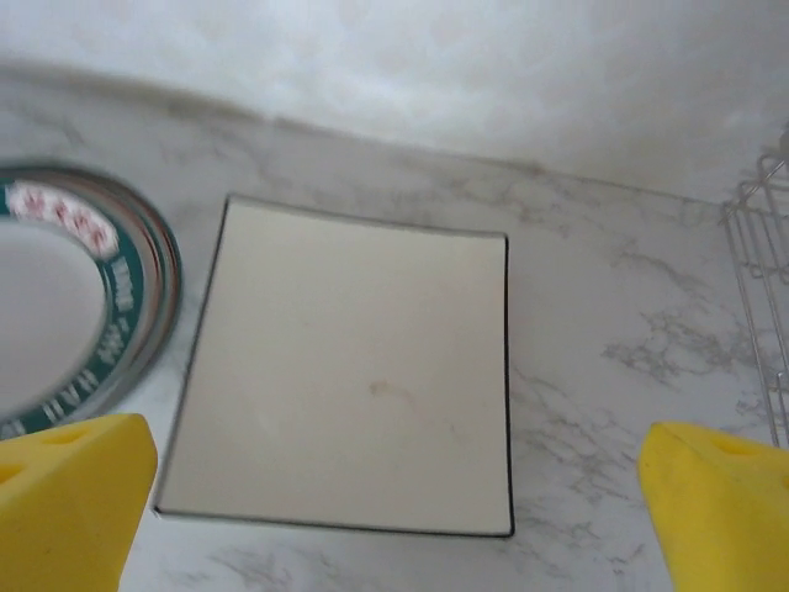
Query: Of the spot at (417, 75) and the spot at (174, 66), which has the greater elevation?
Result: The spot at (417, 75)
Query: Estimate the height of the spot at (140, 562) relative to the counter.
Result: 0.0 centimeters
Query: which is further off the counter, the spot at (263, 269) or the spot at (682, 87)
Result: The spot at (682, 87)
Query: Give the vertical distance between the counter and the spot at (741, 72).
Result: 13.6 centimeters
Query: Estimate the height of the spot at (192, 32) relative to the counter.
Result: 7.6 centimeters
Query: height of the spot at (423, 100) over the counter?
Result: 5.4 centimeters
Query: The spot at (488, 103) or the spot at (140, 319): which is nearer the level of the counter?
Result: The spot at (140, 319)
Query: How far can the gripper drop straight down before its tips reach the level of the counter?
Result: 23.8 centimeters
